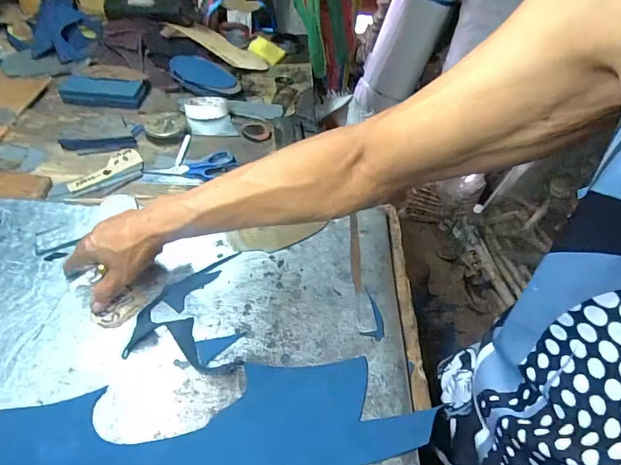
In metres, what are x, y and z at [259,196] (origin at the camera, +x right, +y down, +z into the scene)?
(-0.049, -0.035, 0.388)

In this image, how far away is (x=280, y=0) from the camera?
110.3cm

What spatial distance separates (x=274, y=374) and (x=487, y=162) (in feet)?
0.989

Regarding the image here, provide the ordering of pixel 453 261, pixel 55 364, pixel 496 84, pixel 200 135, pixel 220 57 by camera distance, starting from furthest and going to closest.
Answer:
pixel 453 261 → pixel 220 57 → pixel 200 135 → pixel 55 364 → pixel 496 84

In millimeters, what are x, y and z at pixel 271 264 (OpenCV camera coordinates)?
(-52, 42, 532)

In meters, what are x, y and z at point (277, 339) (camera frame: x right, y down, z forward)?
(-0.038, 0.123, 0.464)

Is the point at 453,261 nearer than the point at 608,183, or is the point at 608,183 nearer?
the point at 608,183

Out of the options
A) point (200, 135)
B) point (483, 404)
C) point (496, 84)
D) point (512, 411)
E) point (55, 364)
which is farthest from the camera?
point (200, 135)

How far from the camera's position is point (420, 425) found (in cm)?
39.9

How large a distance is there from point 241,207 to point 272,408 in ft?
0.685

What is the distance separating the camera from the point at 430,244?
1.764 meters

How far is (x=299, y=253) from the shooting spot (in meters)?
0.545

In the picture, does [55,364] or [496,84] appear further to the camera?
[55,364]

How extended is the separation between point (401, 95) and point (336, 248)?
179.9 centimetres

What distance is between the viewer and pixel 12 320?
1.522 feet

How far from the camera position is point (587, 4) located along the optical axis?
0.197 metres

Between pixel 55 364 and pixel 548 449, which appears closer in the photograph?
pixel 548 449

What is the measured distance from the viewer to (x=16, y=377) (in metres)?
0.419

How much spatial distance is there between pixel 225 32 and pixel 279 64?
0.167 metres

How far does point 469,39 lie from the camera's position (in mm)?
1722

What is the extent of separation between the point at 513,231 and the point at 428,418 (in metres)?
1.488

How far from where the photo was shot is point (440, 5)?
1.832m

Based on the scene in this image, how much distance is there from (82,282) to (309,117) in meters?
0.541
